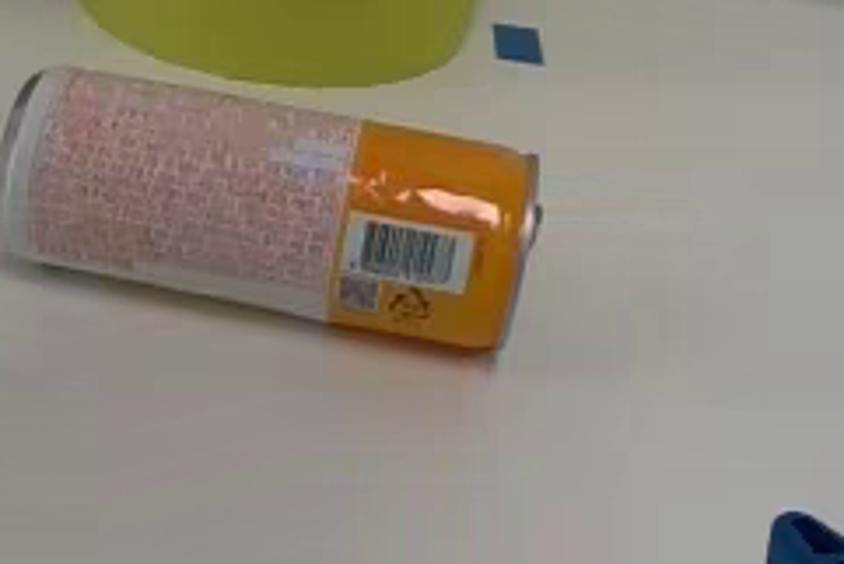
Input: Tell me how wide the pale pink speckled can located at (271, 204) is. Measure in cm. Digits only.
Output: 5.3
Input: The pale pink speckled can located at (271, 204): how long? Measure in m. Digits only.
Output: 0.132
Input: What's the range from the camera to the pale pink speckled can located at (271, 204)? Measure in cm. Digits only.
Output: 33.6
